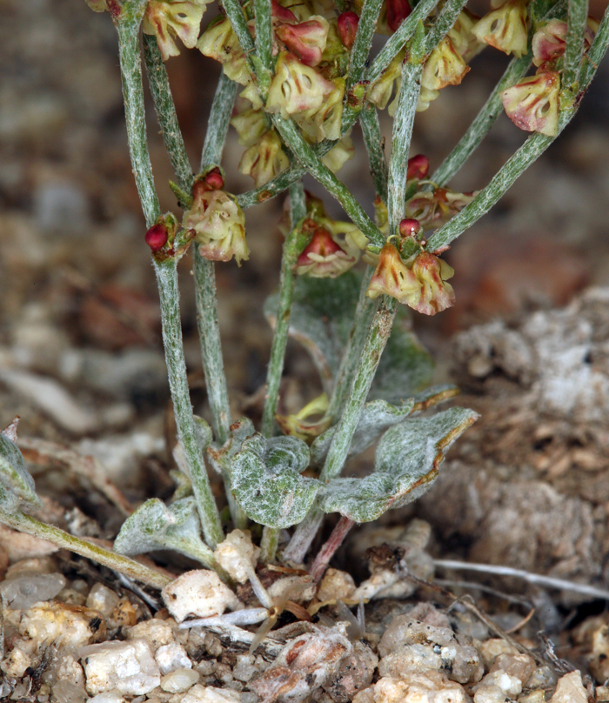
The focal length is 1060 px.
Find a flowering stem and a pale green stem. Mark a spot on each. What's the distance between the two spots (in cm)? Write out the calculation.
Flowering stem: at (281, 338), depth ≈ 5.1 cm
Pale green stem: at (163, 277), depth ≈ 4.5 cm
Offset across the image ≈ 0.5 cm
Depth offset = 5.1 - 4.5 = 0.6 cm
Total distance = √(offset across the image² + depth offset²) = √(0.5² + 0.6²) = 0.8 cm
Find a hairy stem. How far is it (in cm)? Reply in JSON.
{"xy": [185, 400], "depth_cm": 4.8}
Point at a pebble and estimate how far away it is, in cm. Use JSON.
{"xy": [120, 667], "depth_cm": 4.7}
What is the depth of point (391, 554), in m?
0.053
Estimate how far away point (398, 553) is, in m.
0.054
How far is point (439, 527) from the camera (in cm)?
6.2
